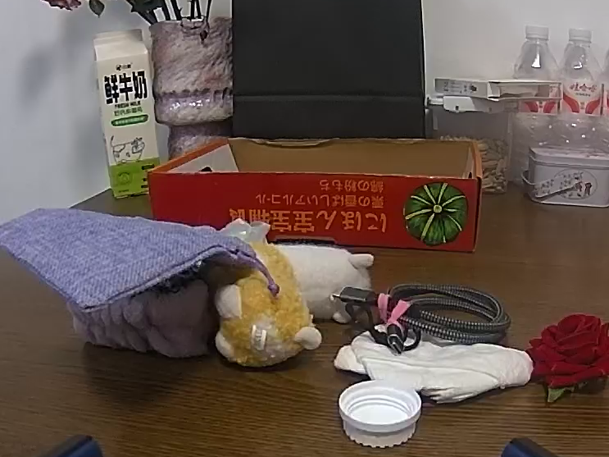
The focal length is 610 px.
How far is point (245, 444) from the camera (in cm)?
30.1
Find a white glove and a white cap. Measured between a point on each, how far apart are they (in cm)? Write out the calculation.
White glove: pixel (454, 363), depth ~ 33.7 cm
White cap: pixel (380, 413), depth ~ 29.5 cm
Difference in the image plane ~ 5.1 cm
Depth difference = 33.7 - 29.5 = 4.2 cm
Total distance = sqrt(difference in the image plane**2 + depth difference**2) = sqrt(5.1**2 + 4.2**2) = 6.6 cm
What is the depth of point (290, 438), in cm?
30.5
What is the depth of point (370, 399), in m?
0.305
